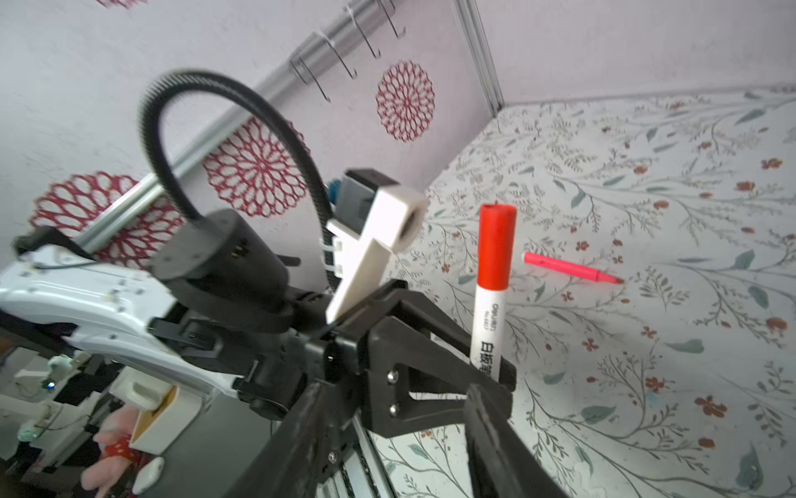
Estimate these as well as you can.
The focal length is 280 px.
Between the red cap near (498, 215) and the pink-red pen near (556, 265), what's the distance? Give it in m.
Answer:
0.307 metres
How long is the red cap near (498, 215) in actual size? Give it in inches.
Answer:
1.5 inches
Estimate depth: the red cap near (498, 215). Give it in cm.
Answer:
12.8 centimetres
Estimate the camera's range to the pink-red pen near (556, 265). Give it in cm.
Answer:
37.9 centimetres
